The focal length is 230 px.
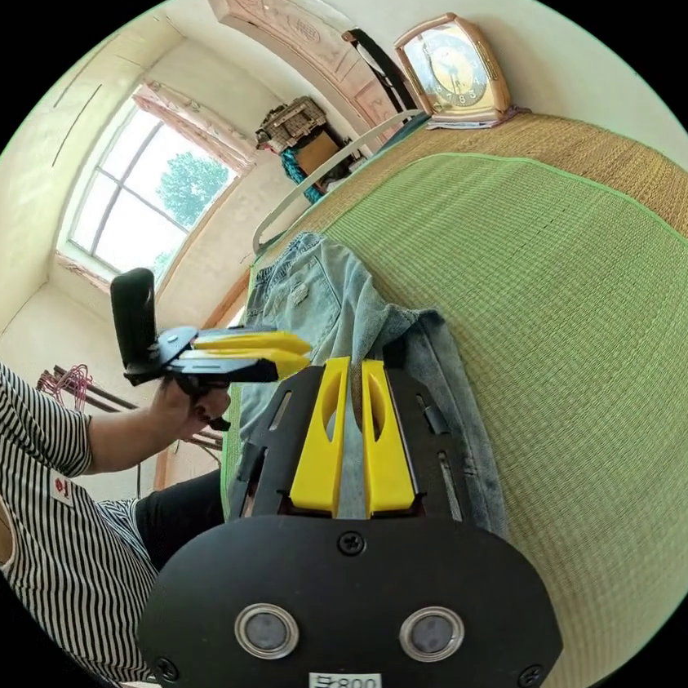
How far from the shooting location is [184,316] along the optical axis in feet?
11.798

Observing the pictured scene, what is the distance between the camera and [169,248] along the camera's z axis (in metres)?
2.953

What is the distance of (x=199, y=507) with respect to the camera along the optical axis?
1.040 feet

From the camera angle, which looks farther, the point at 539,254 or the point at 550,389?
the point at 539,254

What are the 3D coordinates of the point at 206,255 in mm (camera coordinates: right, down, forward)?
(-2123, -1411, 3059)

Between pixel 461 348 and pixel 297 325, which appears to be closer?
pixel 461 348

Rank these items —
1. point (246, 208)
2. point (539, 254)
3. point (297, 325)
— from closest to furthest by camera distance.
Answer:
point (539, 254)
point (297, 325)
point (246, 208)

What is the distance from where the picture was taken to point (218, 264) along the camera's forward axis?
3.225 meters

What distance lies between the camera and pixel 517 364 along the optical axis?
0.181 metres

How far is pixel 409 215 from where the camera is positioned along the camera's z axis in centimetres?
42.0

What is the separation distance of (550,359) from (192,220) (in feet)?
13.561

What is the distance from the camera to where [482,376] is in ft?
0.654

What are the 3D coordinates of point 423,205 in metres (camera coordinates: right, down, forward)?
(0.159, -0.289, 0.410)

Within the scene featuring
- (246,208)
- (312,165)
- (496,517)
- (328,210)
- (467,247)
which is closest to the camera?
(496,517)

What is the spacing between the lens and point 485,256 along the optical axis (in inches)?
10.30

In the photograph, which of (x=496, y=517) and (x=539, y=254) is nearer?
(x=496, y=517)

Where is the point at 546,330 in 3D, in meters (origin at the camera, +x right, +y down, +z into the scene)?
(0.201, -0.020, 0.174)

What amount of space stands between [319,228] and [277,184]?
2872mm

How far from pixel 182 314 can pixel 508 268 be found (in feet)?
15.068

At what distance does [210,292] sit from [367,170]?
3.602 m

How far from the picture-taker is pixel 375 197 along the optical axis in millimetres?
563

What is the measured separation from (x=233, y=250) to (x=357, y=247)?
3427 mm

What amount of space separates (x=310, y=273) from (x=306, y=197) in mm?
2987
